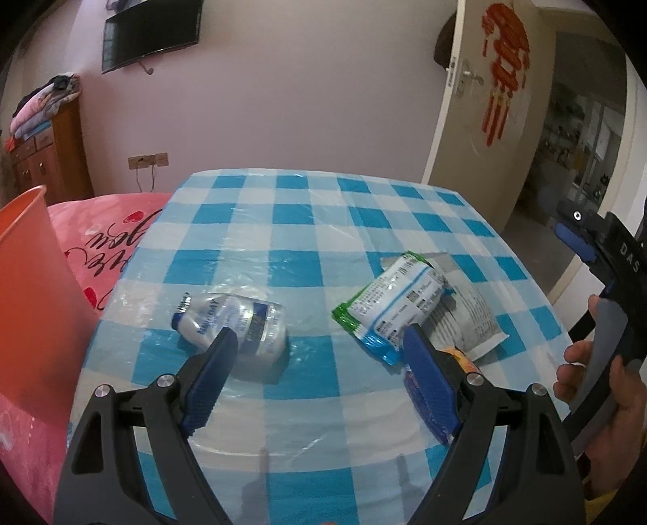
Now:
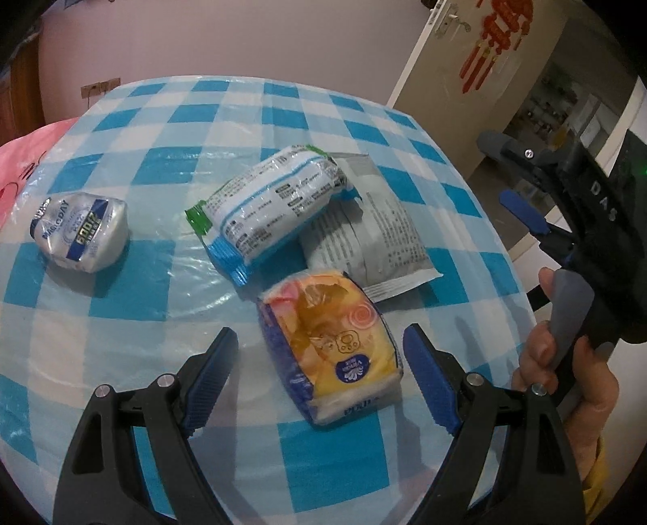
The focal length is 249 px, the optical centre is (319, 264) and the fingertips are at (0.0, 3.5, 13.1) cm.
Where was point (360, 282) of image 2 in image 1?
[463, 351]
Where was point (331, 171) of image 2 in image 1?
[438, 278]
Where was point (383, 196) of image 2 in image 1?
[465, 286]
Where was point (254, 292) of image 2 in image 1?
[399, 368]
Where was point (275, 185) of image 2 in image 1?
[405, 292]
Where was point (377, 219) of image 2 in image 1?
[465, 305]
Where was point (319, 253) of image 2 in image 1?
[435, 336]
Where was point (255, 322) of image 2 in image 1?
[403, 388]
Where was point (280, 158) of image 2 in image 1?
[401, 270]
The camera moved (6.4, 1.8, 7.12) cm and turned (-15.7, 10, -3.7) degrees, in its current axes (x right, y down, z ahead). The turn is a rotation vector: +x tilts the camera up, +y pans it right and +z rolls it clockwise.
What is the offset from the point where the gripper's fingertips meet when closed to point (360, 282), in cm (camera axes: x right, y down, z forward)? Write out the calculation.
In image 1: (463, 351)
Lens distortion: too large to triangulate
Estimated depth ≈ 15.3 cm
Right of the camera = (x − centre x) × depth / focal length = (360 − 319) × 15.3 / 249 = 2.5 cm
Down from the camera = (y − centre y) × depth / focal length = (282 − 264) × 15.3 / 249 = 1.1 cm
Offset = (right, down, depth) − fingertips = (2.5, 1.1, 15.3) − (0.0, 3.5, 13.1) = (2.5, -2.4, 2.2) cm
Between the fingers? no
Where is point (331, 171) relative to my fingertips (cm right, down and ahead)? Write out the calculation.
In image 1: (438, 278)
Lens distortion: too large to triangulate
Estimated depth ≈ 14.9 cm
Right of the camera ≈ 0.8 cm
Down from the camera ≈ -5.8 cm
Offset = (right, down, depth) − fingertips = (0.8, -5.8, 14.9) − (0.0, 3.5, 13.1) = (0.8, -9.3, 1.8) cm
Between the fingers? no
